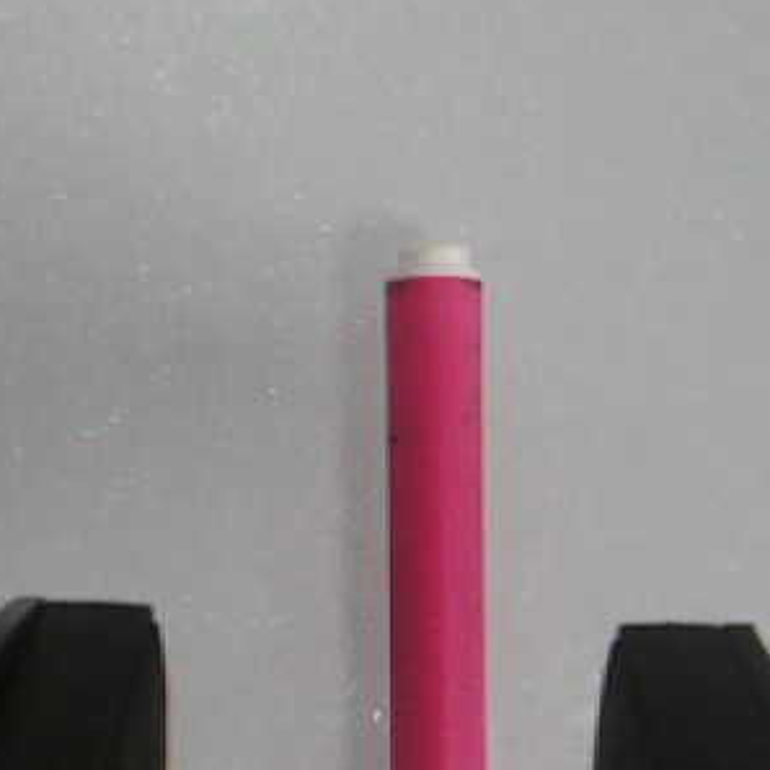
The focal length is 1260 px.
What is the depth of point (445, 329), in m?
0.194
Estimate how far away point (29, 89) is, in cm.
20.4
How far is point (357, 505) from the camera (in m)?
0.209
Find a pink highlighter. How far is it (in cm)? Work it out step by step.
Pixel: (435, 298)
Endpoints: (390, 667), (483, 666)
Span in pixels = sqrt((483 - 390)^2 + (667 - 666)^2) = 93 px
Actual span ≈ 1.5 cm
Depth = focal length * actual span / span in pixels = 1260 * 1.5 / 93 = 20.3 cm
